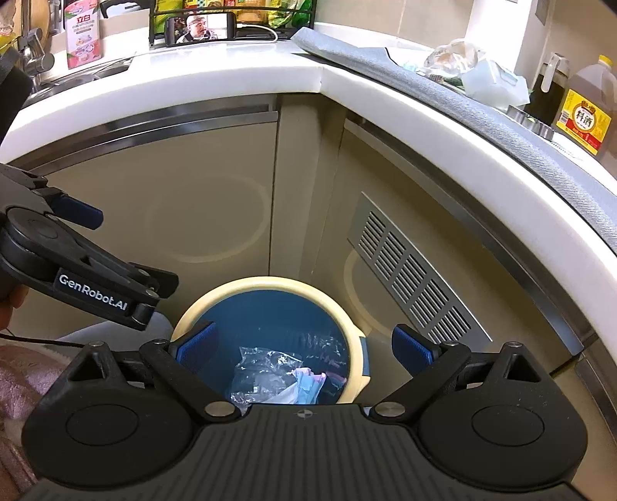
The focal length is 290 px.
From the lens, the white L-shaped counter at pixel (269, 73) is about 27.9 cm away.
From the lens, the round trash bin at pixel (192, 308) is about 43.6 cm away.
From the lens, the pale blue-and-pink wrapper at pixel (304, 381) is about 52.9 cm away.
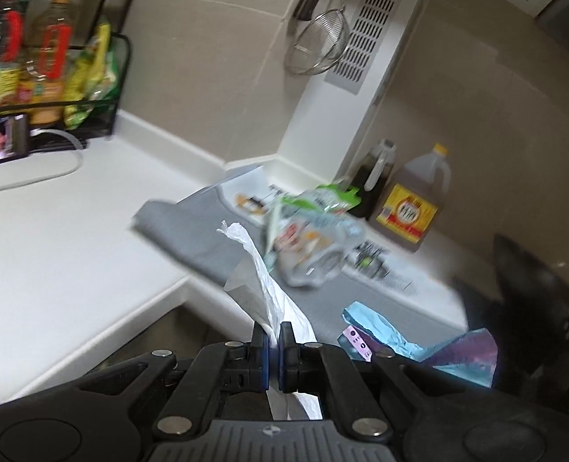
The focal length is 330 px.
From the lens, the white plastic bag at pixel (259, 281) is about 14.9 cm away.
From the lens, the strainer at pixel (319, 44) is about 53.3 cm away.
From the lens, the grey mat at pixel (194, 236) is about 39.3 cm away.
